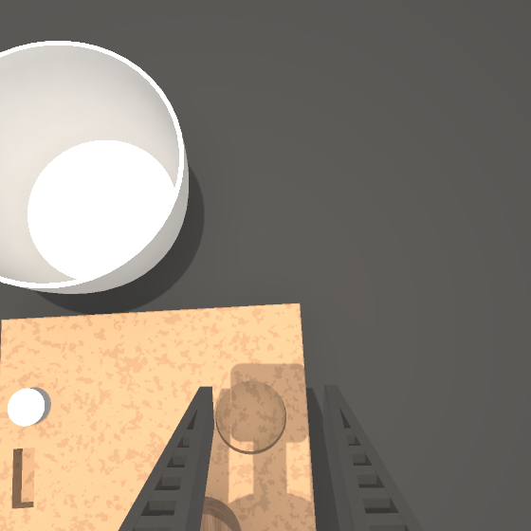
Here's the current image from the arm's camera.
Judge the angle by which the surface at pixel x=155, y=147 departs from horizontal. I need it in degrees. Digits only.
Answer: 74
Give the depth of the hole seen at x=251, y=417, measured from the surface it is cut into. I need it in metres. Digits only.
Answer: 0.007
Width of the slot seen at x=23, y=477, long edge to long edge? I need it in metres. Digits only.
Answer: 0.010
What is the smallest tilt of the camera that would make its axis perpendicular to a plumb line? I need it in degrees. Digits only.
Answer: 80
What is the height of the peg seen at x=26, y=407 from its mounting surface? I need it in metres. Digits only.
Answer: 0.007
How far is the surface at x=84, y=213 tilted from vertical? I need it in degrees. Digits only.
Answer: 90
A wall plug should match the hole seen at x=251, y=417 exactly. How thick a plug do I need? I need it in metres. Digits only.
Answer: 0.034
